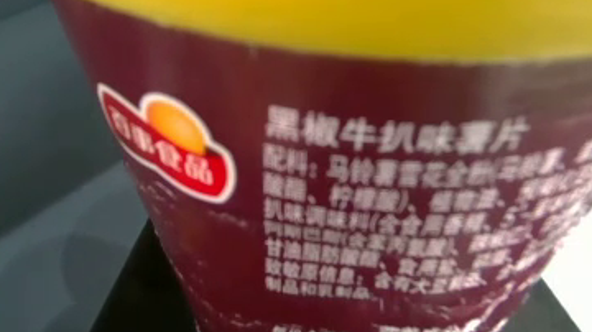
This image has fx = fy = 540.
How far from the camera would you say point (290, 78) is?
1.4 in

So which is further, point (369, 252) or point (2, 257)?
Point (2, 257)

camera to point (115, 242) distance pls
10.7 in

